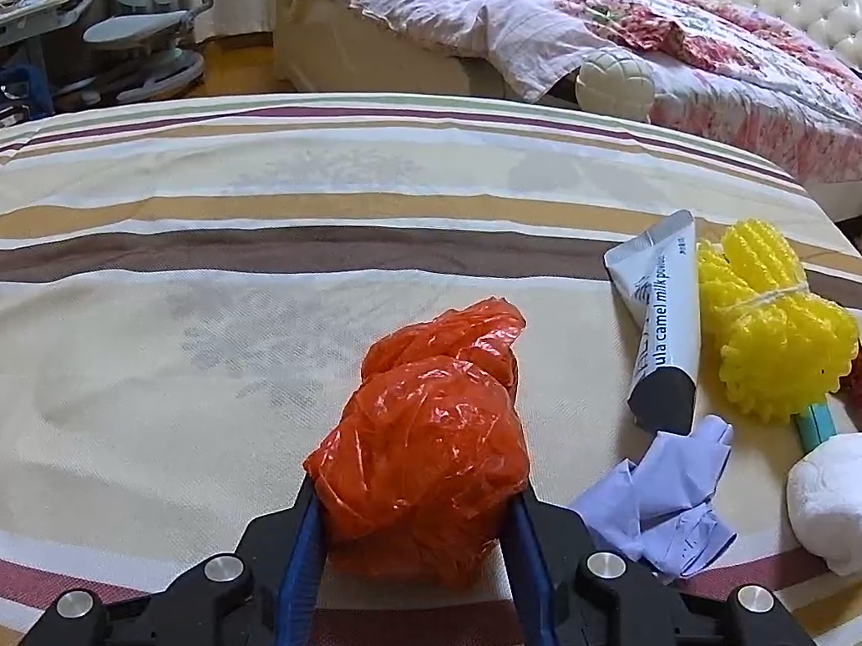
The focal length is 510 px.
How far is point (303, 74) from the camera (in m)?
1.68
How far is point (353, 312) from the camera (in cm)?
17.7
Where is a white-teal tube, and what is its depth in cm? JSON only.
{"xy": [654, 270], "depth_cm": 16.5}
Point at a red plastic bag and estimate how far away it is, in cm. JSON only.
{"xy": [417, 474], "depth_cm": 9.4}
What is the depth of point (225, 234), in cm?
20.3
